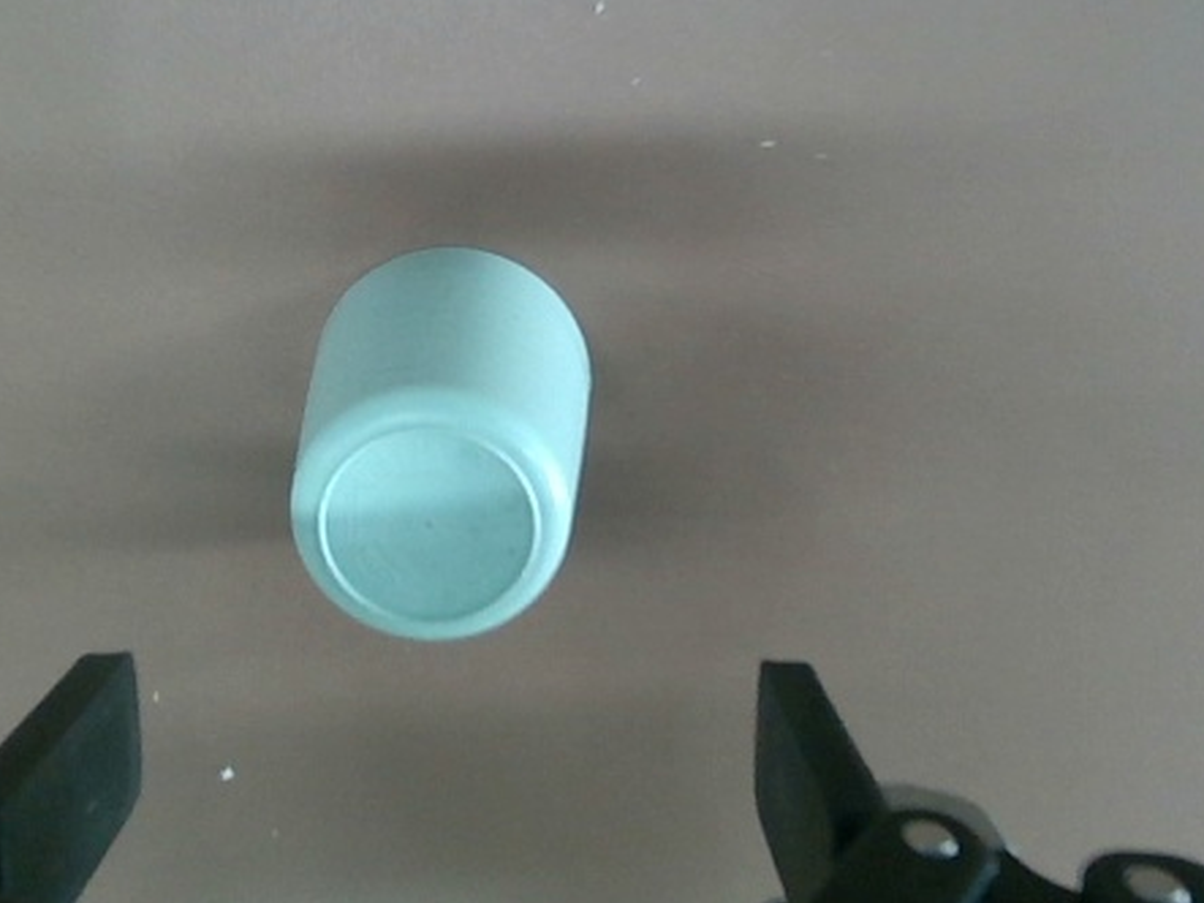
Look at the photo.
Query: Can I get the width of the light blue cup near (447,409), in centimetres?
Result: 5.7
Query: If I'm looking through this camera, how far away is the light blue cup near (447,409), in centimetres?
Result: 20.1
